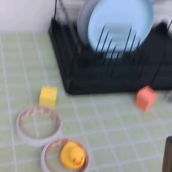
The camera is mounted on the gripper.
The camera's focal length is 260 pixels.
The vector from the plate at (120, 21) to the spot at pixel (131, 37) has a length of 0.06m.
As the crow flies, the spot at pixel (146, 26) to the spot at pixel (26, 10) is 0.35m.
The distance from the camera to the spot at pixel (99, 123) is 0.58m.
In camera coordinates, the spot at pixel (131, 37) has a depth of 0.74m.
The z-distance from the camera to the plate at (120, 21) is 0.70m.
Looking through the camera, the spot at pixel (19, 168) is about 0.46m away.
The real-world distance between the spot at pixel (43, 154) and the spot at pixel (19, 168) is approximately 0.05m.
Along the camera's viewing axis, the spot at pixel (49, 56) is 0.73m out.
